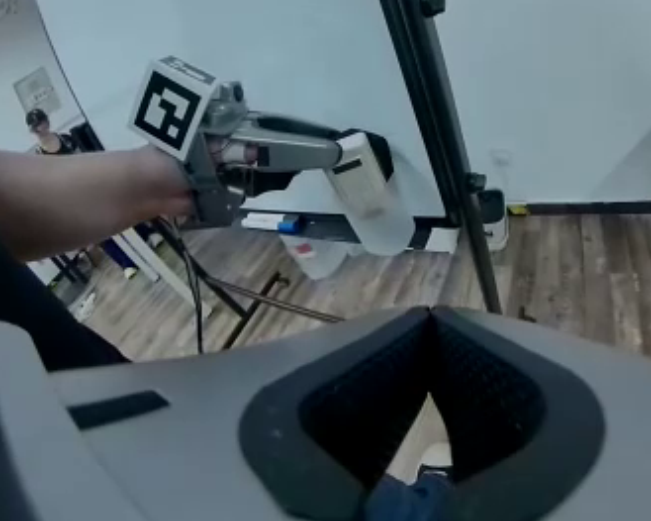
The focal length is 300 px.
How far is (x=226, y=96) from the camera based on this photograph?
27.3 cm

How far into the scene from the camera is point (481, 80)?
0.880 m

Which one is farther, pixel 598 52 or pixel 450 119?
pixel 598 52

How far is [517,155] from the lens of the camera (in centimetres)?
104.3

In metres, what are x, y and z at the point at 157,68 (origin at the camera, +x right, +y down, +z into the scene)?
(-0.152, -0.144, 0.217)

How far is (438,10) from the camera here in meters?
0.178

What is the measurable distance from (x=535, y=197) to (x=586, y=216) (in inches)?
11.23

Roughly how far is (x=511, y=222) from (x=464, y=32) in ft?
3.110

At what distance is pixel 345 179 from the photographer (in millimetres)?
304

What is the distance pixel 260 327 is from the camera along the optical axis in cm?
165.4

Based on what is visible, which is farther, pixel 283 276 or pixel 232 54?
pixel 283 276

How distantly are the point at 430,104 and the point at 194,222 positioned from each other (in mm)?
274

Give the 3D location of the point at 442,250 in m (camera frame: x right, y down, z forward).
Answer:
(0.555, -0.030, 1.393)

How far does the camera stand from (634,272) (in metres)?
0.812

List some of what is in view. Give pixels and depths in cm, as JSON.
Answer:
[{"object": "eraser", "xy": [363, 197], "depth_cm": 32.0}]

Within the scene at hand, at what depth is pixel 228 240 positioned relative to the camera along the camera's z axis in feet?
8.100

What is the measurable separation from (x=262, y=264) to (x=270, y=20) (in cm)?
183.0

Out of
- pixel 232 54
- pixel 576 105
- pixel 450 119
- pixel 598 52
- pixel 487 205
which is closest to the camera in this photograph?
pixel 450 119
